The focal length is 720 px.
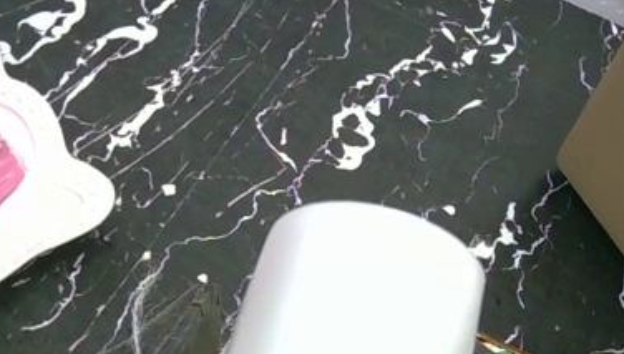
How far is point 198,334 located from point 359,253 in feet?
0.130

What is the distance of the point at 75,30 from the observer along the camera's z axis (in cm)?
38.8

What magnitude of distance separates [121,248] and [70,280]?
1.00 inches

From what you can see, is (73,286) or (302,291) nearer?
(302,291)

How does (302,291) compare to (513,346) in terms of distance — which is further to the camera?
(513,346)

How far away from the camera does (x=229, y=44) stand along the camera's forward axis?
0.399m

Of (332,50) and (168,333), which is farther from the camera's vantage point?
(332,50)

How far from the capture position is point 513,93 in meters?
0.411

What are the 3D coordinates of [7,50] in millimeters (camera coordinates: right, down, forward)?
(-153, -63, 373)

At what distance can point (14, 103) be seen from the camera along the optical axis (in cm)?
33.2

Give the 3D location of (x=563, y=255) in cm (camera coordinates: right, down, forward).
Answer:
(12.5, 3.9, 35.1)

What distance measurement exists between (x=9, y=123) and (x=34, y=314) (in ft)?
0.294

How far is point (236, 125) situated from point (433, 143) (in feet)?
0.339

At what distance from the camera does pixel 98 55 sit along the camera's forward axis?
38.0cm

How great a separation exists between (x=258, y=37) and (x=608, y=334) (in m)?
0.239

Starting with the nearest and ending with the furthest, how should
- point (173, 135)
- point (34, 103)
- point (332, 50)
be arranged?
point (34, 103) < point (173, 135) < point (332, 50)

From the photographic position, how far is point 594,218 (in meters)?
0.367

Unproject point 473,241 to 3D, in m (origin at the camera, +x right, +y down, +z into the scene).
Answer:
(0.079, 0.032, 0.349)

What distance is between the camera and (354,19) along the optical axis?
0.426m

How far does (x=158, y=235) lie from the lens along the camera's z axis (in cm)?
32.5

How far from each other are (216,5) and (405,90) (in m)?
0.117

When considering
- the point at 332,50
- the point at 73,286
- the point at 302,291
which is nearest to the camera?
the point at 302,291

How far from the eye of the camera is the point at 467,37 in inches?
17.02
